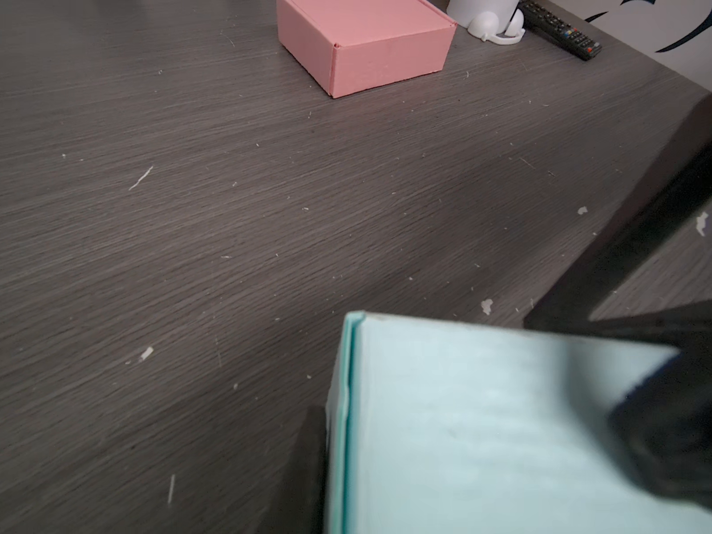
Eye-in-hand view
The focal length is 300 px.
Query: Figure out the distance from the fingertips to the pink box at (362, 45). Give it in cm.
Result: roughly 27.5cm
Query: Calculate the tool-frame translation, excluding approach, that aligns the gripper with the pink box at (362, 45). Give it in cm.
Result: right 2.5cm, then up 12.4cm
